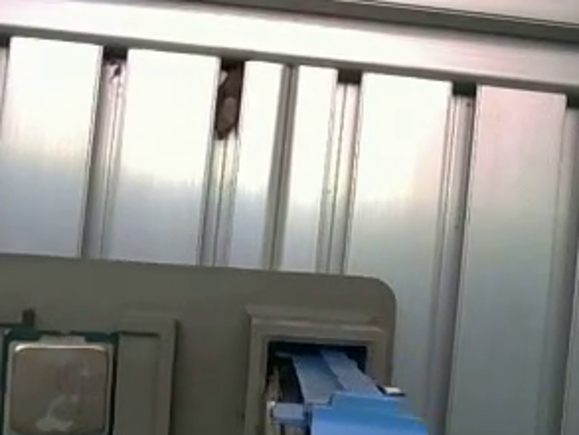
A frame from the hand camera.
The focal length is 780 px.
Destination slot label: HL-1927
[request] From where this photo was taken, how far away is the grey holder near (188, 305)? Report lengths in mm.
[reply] About 254 mm.
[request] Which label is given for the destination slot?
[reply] HL-1927
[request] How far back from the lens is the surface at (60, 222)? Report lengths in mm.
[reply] About 263 mm.
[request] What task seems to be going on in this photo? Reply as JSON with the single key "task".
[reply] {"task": "handling computer parts at a grey holder with square recesses"}
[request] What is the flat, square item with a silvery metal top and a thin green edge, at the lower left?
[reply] It looks like a computer processor chip.
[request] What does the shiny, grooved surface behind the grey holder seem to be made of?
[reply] It seems to be made of metal, probably aluminium.
